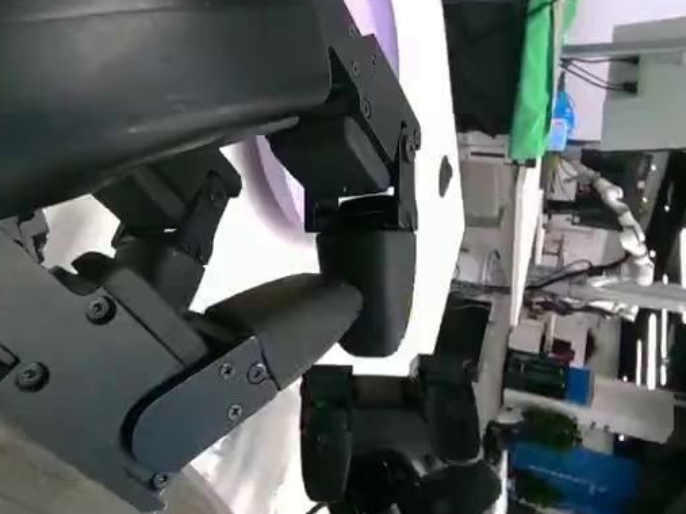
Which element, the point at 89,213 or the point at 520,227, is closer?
the point at 89,213

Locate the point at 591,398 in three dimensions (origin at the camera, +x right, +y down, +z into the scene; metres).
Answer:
(2.043, 1.165, 4.389)

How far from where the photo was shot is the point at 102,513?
1239 millimetres

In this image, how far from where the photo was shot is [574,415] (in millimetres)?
4471

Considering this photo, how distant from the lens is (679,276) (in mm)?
4254

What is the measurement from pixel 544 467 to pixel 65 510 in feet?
14.035

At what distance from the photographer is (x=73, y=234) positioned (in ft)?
0.621

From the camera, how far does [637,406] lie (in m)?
4.314

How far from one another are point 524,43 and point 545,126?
18.7 centimetres

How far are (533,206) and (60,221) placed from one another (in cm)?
140.9

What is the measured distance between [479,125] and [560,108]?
43.4cm

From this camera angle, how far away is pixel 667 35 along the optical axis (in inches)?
55.53

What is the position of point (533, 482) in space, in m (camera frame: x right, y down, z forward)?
(1.623, 1.926, 4.561)

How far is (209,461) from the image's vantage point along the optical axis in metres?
0.284

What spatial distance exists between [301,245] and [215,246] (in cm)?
9.5

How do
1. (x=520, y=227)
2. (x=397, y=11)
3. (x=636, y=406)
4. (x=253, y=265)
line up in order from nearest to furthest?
1. (x=253, y=265)
2. (x=397, y=11)
3. (x=520, y=227)
4. (x=636, y=406)

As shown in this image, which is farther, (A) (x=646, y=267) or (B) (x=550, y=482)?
(B) (x=550, y=482)

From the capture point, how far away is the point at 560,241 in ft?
10.131

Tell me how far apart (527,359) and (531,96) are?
12.719 ft

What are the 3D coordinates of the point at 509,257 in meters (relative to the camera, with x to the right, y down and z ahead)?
(0.441, 0.001, 1.417)

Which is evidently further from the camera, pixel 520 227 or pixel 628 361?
pixel 628 361

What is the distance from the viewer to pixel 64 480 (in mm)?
1129

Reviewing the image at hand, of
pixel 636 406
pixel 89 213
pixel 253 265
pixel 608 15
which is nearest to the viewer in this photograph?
pixel 89 213
